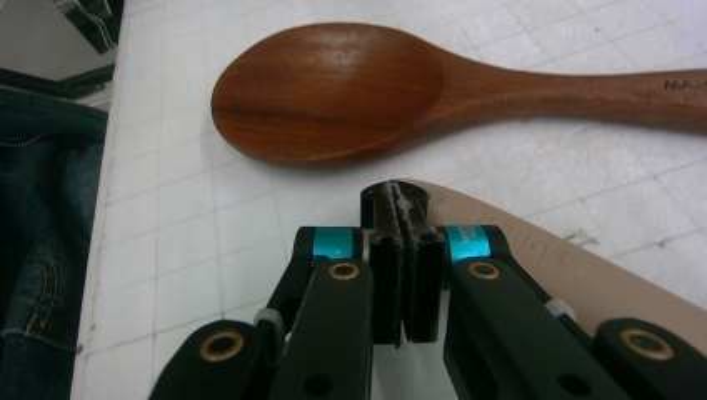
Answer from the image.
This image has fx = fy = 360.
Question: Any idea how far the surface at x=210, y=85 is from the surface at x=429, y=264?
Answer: Around 0.148 metres, point to point.

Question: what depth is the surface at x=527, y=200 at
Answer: I'd say 0.116 metres.

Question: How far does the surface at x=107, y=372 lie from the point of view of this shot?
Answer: Its depth is about 0.113 metres.

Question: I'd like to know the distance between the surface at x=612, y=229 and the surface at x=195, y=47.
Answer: approx 0.202 metres

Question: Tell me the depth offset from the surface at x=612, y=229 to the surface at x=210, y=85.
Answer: 0.066 metres more distance.

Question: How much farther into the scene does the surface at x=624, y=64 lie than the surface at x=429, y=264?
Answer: I'd say 0.066 metres.

